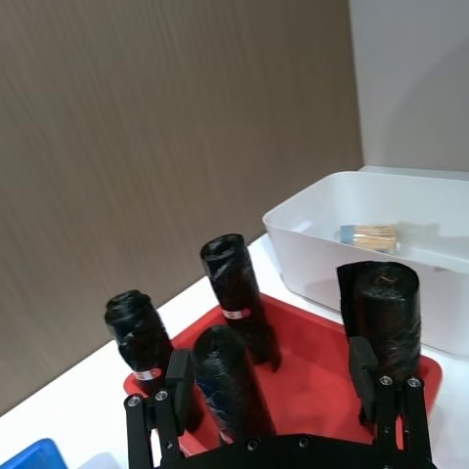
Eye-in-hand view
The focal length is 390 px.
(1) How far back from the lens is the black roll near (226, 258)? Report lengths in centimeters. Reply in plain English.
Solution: Relative to the camera, the black roll near (226, 258) sits at a depth of 36.3 cm.
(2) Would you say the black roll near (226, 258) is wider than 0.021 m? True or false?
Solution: true
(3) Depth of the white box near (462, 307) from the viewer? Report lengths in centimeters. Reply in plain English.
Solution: The distance from the camera to the white box near (462, 307) is 35.1 cm.
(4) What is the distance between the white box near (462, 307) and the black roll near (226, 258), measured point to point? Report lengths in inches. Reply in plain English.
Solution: The white box near (462, 307) and the black roll near (226, 258) sit about 8.8 in from each other.
